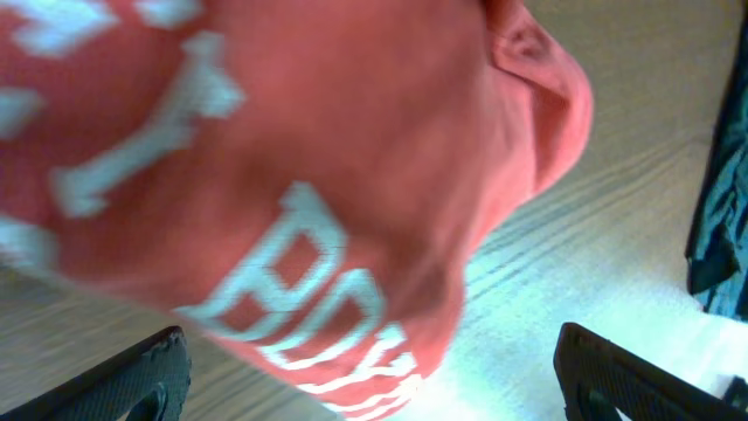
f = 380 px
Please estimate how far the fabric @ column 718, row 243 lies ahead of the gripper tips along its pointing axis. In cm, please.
24.0 cm
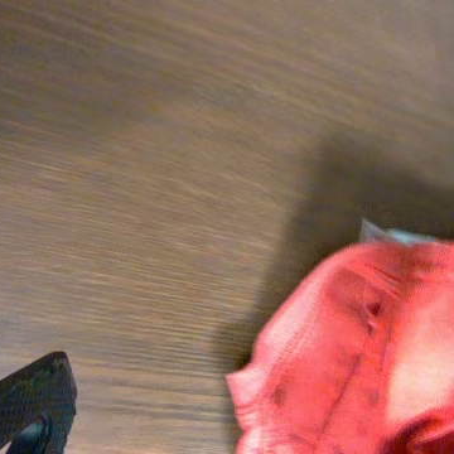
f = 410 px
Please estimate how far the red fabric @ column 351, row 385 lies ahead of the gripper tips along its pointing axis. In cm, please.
7.4 cm
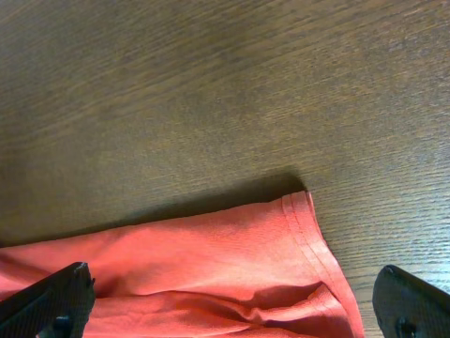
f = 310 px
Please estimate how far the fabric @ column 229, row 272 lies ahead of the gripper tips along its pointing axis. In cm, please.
9.4 cm
